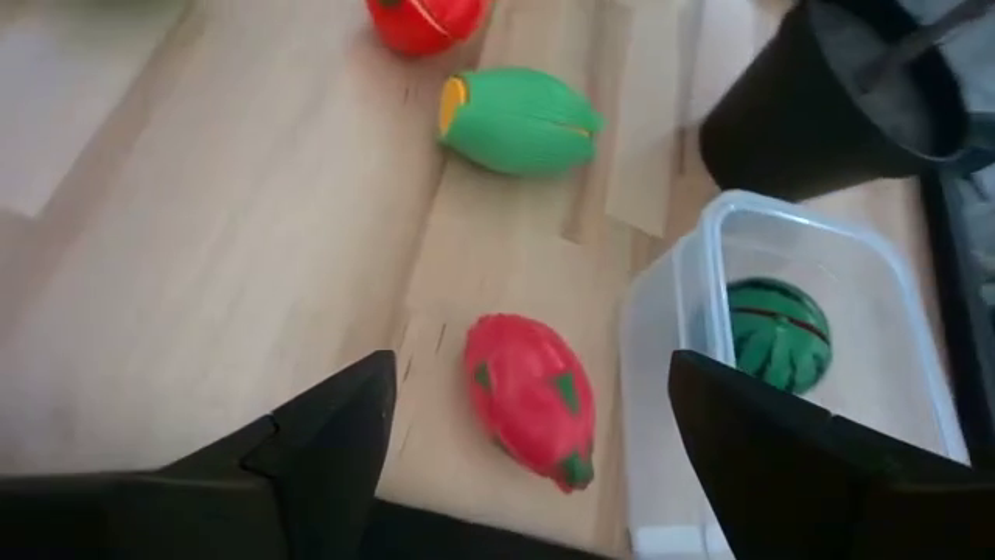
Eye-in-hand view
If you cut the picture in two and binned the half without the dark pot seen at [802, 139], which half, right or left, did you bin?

left

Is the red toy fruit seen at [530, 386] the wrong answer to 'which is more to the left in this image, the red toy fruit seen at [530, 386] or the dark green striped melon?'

no

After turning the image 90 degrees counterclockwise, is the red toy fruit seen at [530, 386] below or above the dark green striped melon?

below

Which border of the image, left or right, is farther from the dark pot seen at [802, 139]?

left

